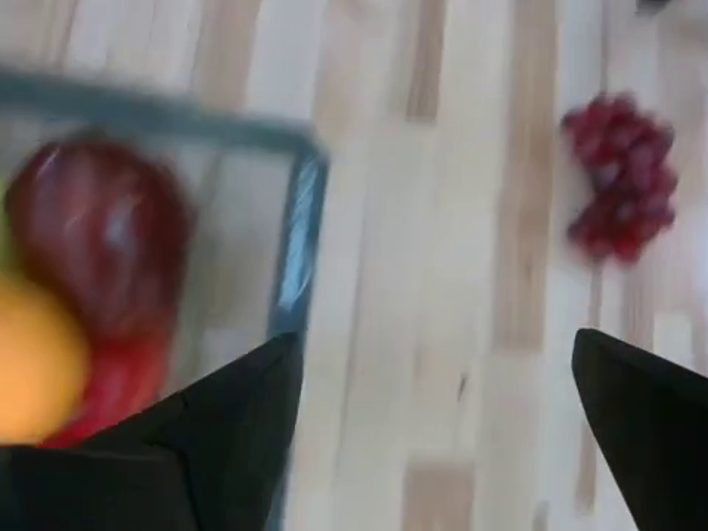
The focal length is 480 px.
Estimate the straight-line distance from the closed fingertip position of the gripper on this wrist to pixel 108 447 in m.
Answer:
0.07

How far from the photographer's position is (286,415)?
0.313 ft

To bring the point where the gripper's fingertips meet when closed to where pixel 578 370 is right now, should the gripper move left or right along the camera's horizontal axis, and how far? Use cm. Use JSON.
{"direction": "right", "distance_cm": 3.0}

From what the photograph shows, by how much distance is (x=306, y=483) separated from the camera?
0.29 meters

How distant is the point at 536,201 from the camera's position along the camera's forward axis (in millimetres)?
332

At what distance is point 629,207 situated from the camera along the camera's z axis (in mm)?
303

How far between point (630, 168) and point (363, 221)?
0.588ft

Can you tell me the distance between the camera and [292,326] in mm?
302

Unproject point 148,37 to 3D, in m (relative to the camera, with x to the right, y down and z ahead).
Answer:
(-0.132, -0.148, 0.320)

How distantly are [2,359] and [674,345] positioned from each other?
0.39 meters

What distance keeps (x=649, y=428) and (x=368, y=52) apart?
31.7 cm

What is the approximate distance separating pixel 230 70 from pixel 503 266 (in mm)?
225

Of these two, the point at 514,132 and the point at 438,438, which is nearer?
the point at 438,438

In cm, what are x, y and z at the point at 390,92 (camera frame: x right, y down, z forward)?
(2.6, -12.1, 33.3)

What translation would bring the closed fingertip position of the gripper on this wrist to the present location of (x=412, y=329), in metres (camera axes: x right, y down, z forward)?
(0.019, 0.022, 0.202)

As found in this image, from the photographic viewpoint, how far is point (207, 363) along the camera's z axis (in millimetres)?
294

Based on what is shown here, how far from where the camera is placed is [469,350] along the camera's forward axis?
12.28 inches

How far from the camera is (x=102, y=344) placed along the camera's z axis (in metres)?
0.21

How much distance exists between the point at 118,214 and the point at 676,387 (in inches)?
7.46

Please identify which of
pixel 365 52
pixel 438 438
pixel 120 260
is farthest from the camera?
pixel 365 52

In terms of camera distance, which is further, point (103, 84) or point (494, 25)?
point (494, 25)

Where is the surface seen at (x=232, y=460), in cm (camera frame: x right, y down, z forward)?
(-1.8, 2.9, 7.2)

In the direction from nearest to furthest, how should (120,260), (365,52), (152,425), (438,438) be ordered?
(152,425)
(120,260)
(438,438)
(365,52)

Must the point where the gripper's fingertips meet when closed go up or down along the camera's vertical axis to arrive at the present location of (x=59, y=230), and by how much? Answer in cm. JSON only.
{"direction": "up", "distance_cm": 3.3}

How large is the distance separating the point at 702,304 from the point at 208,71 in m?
0.39

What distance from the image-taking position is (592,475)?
0.31 m

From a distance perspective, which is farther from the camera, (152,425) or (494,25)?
(494,25)
